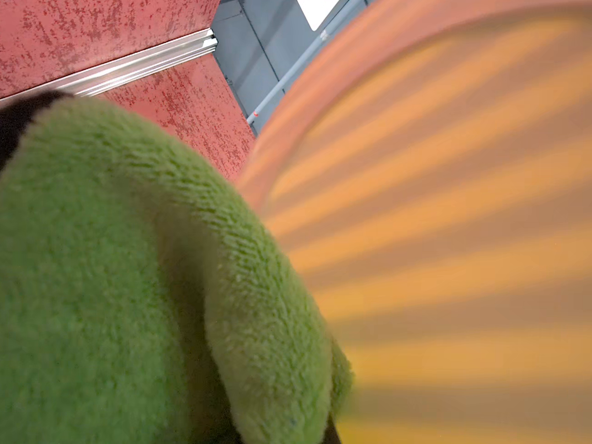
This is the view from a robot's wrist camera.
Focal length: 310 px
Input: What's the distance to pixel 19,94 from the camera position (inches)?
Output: 20.2 inches, roughly.
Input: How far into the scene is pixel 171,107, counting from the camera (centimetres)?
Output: I'd say 66.2 centimetres.
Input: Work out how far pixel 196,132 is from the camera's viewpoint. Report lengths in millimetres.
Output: Looks like 684 millimetres.
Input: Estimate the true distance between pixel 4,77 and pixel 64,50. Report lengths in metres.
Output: Best guess: 0.096 metres.
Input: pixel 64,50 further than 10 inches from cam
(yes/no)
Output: Yes.
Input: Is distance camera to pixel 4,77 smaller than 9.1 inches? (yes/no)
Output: No.
